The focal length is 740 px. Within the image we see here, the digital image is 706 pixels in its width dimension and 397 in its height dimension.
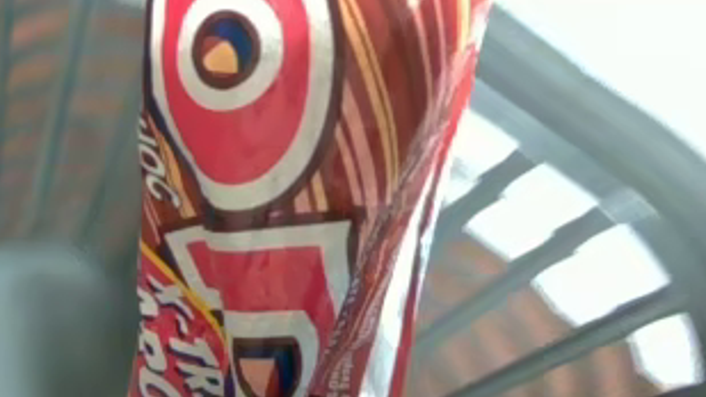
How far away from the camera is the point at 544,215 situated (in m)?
0.287

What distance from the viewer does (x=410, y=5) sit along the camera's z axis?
0.073 metres

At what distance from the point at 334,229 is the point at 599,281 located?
22.7 cm

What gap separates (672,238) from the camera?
0.869 ft

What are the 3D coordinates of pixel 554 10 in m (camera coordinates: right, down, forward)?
(0.114, -0.110, 0.444)

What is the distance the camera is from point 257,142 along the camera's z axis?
7.6 centimetres

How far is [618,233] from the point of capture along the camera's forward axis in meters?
0.275

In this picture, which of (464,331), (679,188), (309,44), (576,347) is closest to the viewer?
(309,44)

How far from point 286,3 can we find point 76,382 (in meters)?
0.345

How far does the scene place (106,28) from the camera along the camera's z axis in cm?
30.0

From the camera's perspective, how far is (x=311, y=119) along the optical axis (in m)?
0.074

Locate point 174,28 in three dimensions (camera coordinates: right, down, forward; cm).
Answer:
(-1.9, -1.8, 7.6)

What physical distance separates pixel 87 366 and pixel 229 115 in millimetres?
338

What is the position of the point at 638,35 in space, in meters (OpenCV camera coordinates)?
(0.158, -0.092, 0.437)

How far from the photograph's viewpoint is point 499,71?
26.6 centimetres

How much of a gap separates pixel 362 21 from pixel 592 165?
0.214 metres

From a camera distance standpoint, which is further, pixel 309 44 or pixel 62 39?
pixel 62 39

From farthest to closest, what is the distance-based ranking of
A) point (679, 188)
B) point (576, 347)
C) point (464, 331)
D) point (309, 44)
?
point (464, 331)
point (576, 347)
point (679, 188)
point (309, 44)

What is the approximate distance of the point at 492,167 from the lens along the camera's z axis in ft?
0.935

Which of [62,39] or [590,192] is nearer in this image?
[590,192]

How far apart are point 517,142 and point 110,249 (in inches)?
9.38

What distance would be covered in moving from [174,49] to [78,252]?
35.7 cm

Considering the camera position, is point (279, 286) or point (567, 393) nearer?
point (279, 286)
